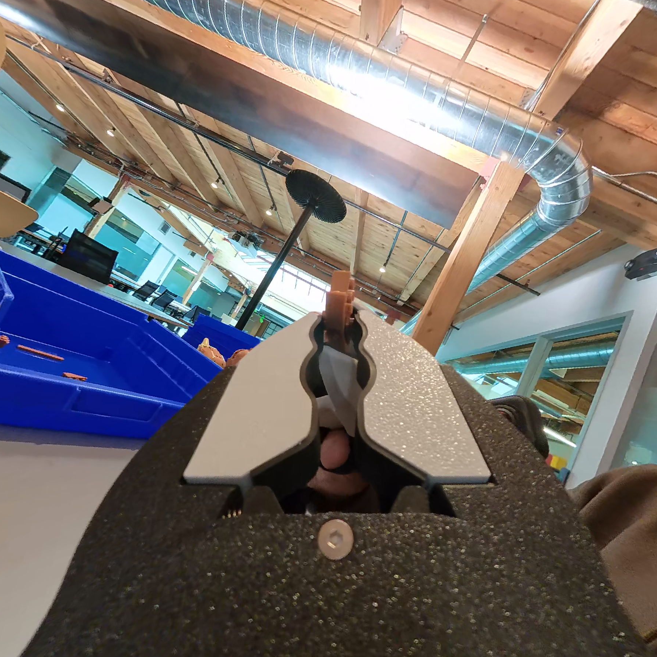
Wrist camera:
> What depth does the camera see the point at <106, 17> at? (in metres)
2.71 metres from the camera.
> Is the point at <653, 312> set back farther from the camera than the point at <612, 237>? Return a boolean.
false
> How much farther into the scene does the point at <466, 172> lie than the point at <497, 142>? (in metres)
Something like 0.58 metres.
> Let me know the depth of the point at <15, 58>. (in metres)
It's 5.12 metres away.
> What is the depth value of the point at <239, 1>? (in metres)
It's roughly 1.89 metres from the lens.
